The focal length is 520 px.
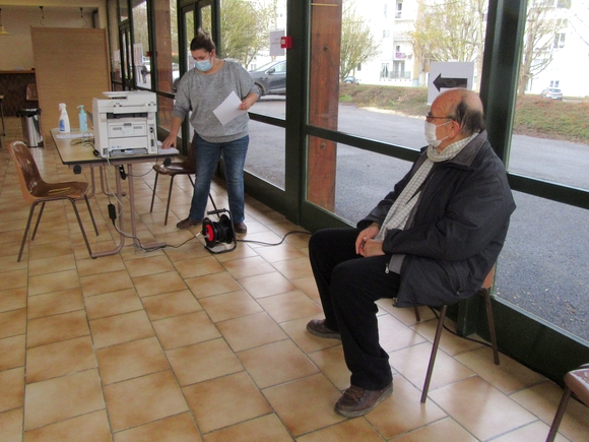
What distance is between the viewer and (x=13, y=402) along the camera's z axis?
198 cm

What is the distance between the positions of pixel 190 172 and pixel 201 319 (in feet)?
5.69

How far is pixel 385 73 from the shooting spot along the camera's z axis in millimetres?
3157

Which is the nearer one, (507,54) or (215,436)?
(215,436)

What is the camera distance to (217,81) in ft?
11.7

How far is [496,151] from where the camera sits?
88.7 inches

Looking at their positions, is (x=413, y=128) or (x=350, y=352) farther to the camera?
(x=413, y=128)

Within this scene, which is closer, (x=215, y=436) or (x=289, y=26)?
(x=215, y=436)

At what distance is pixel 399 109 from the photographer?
2.98 m

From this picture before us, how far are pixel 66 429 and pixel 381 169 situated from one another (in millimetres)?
2227

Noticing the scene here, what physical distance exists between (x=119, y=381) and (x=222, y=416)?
500mm

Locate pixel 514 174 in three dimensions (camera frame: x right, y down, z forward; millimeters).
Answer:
(937, -199, 2217)

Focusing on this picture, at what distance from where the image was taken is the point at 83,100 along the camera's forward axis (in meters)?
9.06

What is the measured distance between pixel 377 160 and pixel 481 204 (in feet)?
5.04

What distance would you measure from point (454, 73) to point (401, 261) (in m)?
1.07

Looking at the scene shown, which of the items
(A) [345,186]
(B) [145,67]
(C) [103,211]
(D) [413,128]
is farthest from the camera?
(B) [145,67]

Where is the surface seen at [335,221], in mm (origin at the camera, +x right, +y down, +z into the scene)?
(283, 0, 3583)

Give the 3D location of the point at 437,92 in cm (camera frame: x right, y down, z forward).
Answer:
(70, -63, 255)

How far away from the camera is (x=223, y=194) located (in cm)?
497

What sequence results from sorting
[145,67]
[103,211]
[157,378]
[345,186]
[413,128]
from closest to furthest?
[157,378] → [413,128] → [345,186] → [103,211] → [145,67]

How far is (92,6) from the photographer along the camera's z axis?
11819 millimetres

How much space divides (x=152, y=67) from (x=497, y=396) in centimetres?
696

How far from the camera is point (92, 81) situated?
30.1ft
